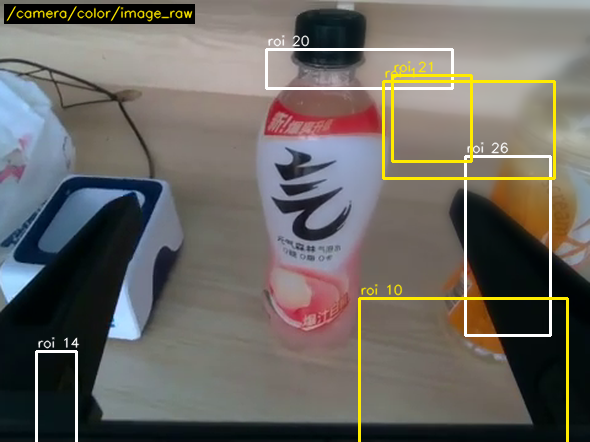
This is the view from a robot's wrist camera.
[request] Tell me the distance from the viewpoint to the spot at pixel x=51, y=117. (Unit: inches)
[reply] approx. 16.3 inches
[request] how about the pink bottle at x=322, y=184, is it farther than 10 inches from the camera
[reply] no
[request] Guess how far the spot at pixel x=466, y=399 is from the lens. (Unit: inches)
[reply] approx. 10.5 inches
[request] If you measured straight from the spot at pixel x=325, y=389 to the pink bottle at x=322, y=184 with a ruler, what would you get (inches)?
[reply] approx. 6.2 inches
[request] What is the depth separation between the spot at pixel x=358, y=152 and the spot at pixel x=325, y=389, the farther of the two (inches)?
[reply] approx. 3.9 inches
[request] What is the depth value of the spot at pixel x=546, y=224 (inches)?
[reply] approx. 8.2 inches
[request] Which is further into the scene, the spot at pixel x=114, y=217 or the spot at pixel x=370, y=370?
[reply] the spot at pixel x=370, y=370
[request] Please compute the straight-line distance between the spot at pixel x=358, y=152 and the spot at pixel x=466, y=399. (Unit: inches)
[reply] approx. 7.6 inches
